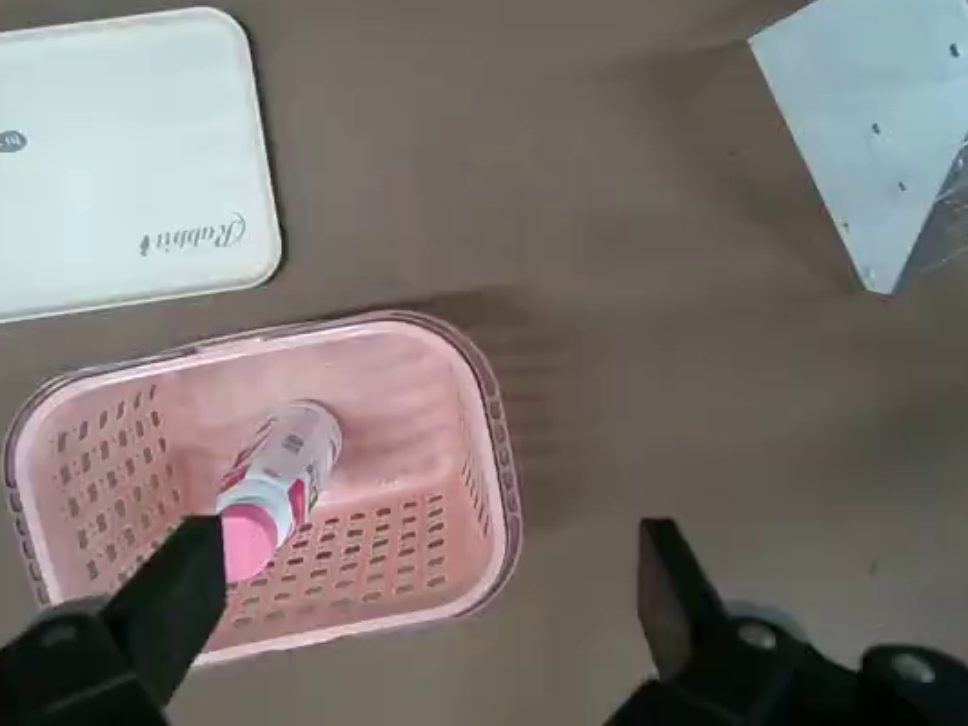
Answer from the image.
Prompt: From the fingertips, how far forward (along the gripper axis) is the bottle?
[A] 0.064 metres
[B] 0.246 metres
[C] 0.126 metres
[D] 0.033 metres
Response: [B]

Prompt: From the fingertips, how far forward (along the gripper axis) is the pink basket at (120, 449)?
[A] 0.341 metres
[B] 0.213 metres
Response: [A]

Prompt: For the next grasp on the bottle, shift left or shift right?
[A] left
[B] right
Response: [A]

Prompt: How far should you strafe to line up with the pink basket?
[A] right by 0.255 metres
[B] left by 0.255 metres
Response: [B]

